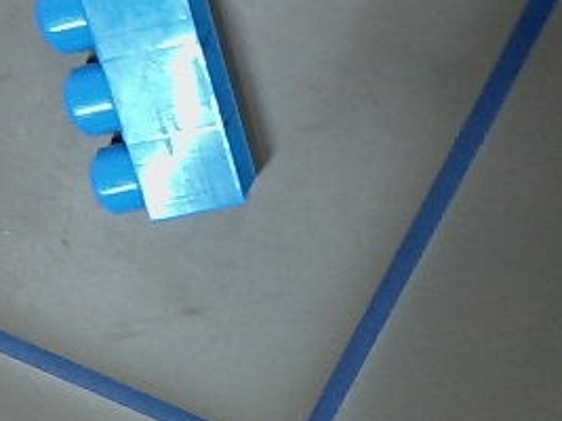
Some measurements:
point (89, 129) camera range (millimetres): 365
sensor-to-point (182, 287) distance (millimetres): 412
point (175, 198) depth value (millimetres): 364
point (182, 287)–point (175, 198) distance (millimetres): 60
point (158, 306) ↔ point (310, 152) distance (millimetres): 93
